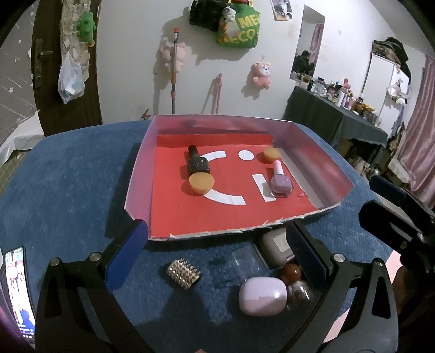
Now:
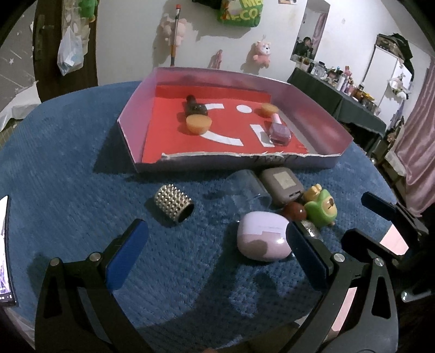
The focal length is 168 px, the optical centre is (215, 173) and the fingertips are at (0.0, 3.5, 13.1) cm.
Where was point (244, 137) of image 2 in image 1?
[246, 193]
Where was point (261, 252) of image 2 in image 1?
[259, 312]
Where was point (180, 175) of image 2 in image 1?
[187, 242]
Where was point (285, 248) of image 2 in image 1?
[279, 307]
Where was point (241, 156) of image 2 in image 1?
[242, 232]
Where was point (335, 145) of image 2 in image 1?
[337, 185]
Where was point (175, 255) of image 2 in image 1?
[187, 315]
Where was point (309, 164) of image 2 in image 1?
[308, 217]
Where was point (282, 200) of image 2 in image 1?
[280, 262]
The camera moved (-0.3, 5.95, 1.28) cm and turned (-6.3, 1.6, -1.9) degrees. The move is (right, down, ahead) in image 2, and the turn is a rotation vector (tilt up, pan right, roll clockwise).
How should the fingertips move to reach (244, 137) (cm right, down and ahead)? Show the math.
In image 1: (246, 193)
Lens distortion: small
With the camera's turn undone = (246, 193) rotated by (6.3, -1.6, 1.9) degrees = (241, 175)
Shift in y = 175 - 137 = 38 px
Pixels from centre = 175 - 173 = 2 px
Depth = (focal length * move down - pixels from centre * move ahead) / shift = (168 * 5.95 - 2 * 1.28) / 38 = (999.6 - 2.56) / 38 = 997.04 / 38 = 26.2 cm
Right of the camera ~ 4.6 cm
Down from the camera ~ -5.8 cm
Offset = (right, down, depth) - fingertips = (4.6, -5.8, 26.2) - (0.0, 3.5, 13.1) = (4.6, -9.3, 13.1) cm
Between the fingers? no
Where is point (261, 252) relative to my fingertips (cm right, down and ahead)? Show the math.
In image 1: (259, 312)
Lens distortion: too large to triangulate
Depth ~ 12.0 cm
Right of the camera ~ 3.7 cm
Down from the camera ~ 6.3 cm
Offset = (right, down, depth) - fingertips = (3.7, 6.3, 12.0) - (0.0, 3.5, 13.1) = (3.7, 2.8, -1.1) cm
Between the fingers? no
